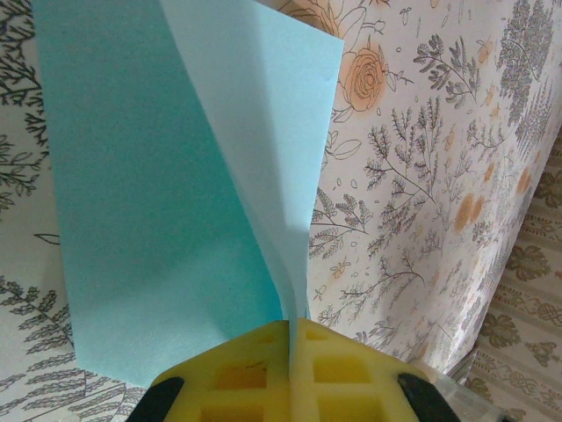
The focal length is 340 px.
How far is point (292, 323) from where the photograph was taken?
8.6 cm

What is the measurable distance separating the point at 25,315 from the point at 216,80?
0.080 meters

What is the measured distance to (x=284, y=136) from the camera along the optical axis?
12.6 centimetres

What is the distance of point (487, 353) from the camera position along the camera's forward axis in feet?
2.115

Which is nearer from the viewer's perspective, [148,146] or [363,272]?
[148,146]

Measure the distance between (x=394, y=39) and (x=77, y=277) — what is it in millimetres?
158

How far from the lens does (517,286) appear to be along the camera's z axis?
0.613 meters

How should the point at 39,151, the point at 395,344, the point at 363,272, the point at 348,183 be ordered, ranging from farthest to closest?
the point at 395,344
the point at 363,272
the point at 348,183
the point at 39,151

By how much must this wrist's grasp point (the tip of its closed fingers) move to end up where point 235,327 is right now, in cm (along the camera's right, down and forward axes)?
(-2.0, 1.0, 3.9)

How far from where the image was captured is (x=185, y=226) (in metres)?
0.107

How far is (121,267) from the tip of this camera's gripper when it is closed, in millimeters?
51

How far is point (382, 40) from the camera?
0.151 meters

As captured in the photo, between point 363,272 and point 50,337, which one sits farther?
point 363,272

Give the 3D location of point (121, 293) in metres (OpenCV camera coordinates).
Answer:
(-0.047, 0.024, 0.099)

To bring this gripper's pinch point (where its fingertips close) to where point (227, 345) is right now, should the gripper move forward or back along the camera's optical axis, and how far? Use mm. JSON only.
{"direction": "back", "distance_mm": 18}

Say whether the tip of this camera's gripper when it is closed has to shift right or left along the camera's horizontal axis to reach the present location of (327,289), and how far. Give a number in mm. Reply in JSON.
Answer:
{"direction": "right", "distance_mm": 22}

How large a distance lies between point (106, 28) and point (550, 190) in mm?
722

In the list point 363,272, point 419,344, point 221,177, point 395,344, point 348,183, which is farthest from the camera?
point 419,344

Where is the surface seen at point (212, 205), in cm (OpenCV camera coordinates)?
(-2.3, -0.2, 11.2)

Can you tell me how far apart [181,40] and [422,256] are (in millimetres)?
246

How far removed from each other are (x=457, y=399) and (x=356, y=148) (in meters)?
0.286

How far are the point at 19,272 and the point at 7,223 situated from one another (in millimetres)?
13

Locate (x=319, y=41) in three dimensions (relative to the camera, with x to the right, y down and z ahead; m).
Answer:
(0.013, -0.061, 0.122)

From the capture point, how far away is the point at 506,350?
62.5 cm

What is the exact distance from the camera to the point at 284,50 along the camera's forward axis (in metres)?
0.113

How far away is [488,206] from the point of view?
0.377m

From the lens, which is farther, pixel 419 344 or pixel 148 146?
pixel 419 344
